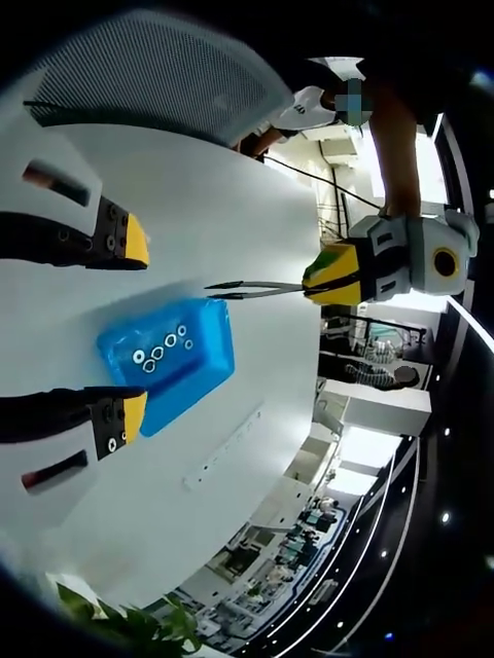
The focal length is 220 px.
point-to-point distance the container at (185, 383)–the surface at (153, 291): 5.3 inches
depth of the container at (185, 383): 11.6 inches
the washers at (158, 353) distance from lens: 10.4 inches
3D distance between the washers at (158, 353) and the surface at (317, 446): 128.8 inches
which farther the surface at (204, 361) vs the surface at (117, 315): The surface at (204, 361)
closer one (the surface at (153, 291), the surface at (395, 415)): The surface at (153, 291)
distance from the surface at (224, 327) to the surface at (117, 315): 5.6 inches
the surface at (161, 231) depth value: 9.4 inches
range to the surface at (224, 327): 11.6 inches
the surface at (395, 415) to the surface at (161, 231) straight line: 181.8 inches
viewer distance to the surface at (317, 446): 109.2 inches
